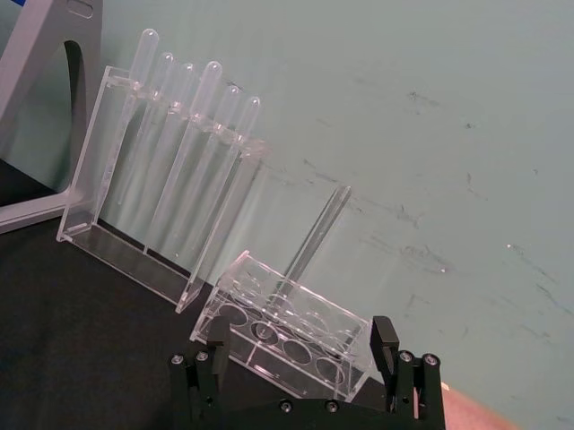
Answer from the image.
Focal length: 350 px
Quick one: depth of the point at x=113, y=40? about 15.0 inches
Compute the depth of the point at x=374, y=204 in camera coordinates. about 13.9 inches
Tell me the distance from the viewpoint to the point at x=212, y=84. about 12.0 inches
Which is more close to camera, the point at x=58, y=223 or the point at x=515, y=188? the point at x=515, y=188
Say the depth of the point at x=537, y=295. about 13.2 inches
does the point at x=473, y=416 sit further than 20 inches away from the lens
Reply YES or NO. NO
How far apart, point to point, are the point at x=537, y=295 and the point at x=58, y=223? about 19.6 inches
How far does the point at x=113, y=40 sit from the point at x=374, y=204? about 13.0 inches
